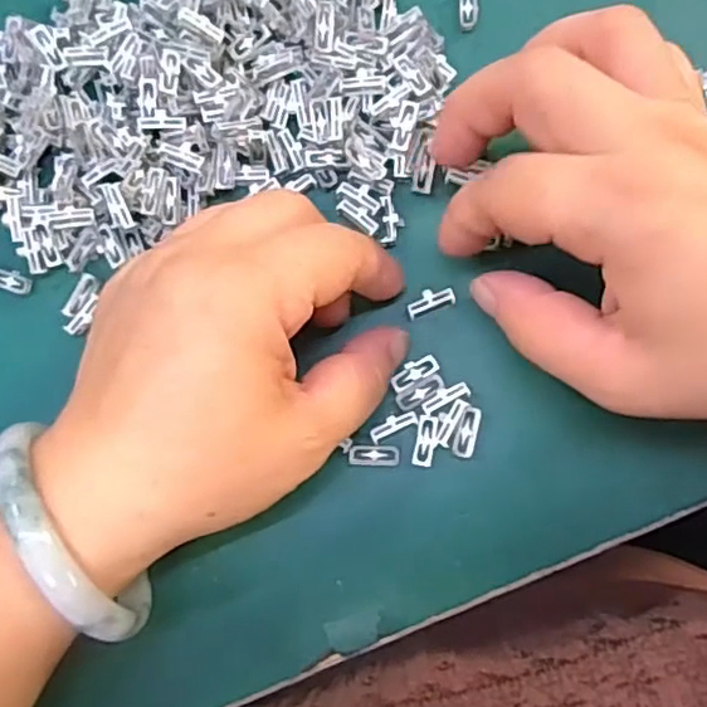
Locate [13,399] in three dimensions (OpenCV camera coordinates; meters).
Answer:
(-0.122, 0.016, 0.258)

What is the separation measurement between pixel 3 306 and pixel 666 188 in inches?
8.58

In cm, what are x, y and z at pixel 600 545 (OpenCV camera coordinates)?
(7.9, 6.2, 23.2)

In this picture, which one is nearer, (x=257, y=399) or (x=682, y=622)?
(x=257, y=399)

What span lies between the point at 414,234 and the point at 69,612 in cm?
15.7

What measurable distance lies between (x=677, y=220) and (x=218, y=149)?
0.152 m

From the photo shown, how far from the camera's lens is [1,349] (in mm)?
258

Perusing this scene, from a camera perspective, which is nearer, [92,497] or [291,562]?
[92,497]

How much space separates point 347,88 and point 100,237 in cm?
10.1

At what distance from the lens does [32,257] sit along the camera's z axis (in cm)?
25.3

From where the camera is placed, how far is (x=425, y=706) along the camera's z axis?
219 mm

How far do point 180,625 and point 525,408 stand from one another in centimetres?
13.5

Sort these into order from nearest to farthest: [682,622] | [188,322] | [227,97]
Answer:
[188,322] < [682,622] < [227,97]

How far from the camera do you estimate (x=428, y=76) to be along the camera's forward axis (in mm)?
249

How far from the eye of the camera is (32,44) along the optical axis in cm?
25.9

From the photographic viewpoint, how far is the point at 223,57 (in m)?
0.249

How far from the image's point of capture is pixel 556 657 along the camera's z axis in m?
0.229

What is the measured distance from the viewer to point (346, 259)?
0.671 ft

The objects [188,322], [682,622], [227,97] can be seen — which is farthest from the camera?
[227,97]

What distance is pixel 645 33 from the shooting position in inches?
7.61

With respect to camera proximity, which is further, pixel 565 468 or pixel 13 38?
pixel 13 38

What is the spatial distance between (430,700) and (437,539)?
0.158ft

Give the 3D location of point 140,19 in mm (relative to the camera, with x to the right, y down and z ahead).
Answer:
(-75, -118, 254)
